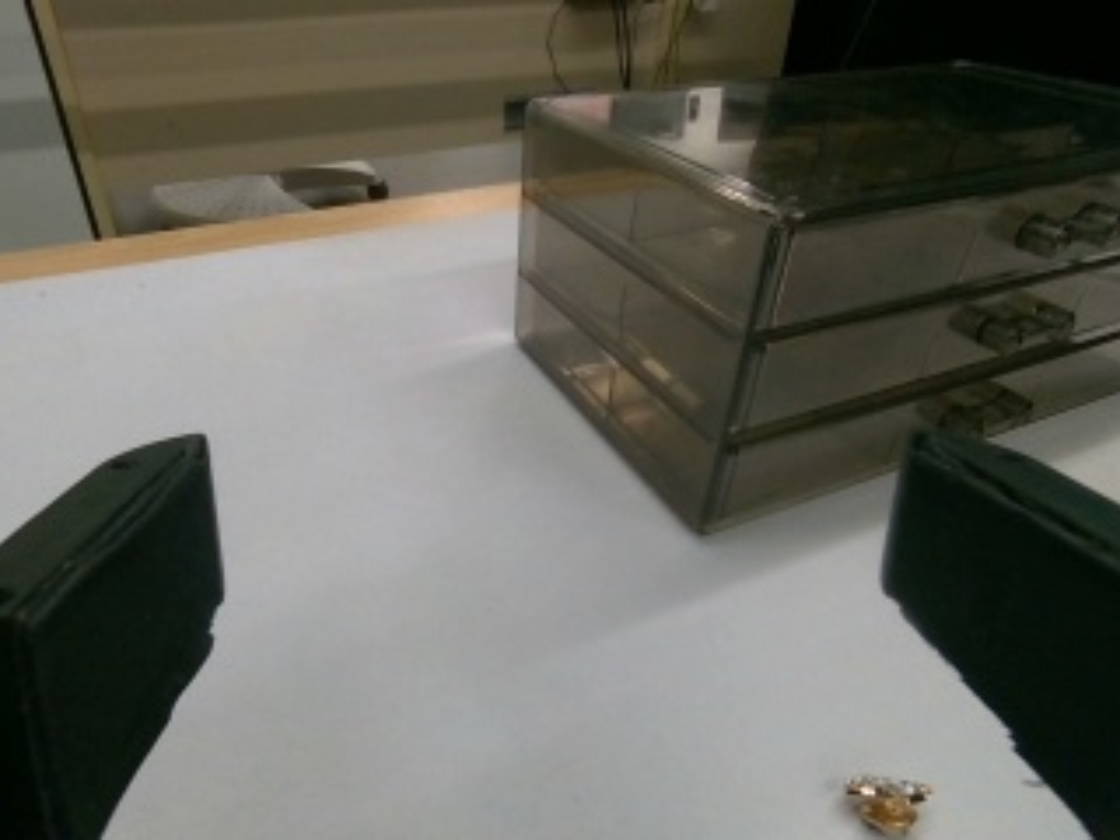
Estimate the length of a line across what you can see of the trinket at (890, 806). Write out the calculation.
Physical size ~ 1.4 cm
Edge pixels: (852, 806), (918, 806)
Size in pixels = 918 - 852 = 66 px
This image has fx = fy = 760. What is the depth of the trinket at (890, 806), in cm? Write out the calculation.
Distance = focal length * physical size / size in pixels = 760 * 1.4 / 66 = 16.1 cm
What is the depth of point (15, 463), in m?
0.263
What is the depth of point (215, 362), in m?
0.317
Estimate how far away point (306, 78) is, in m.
1.323
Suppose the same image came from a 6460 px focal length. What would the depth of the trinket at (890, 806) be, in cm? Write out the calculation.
Distance = focal length * physical size / size in pixels = 6460 * 1.4 / 66 = 137.0 cm
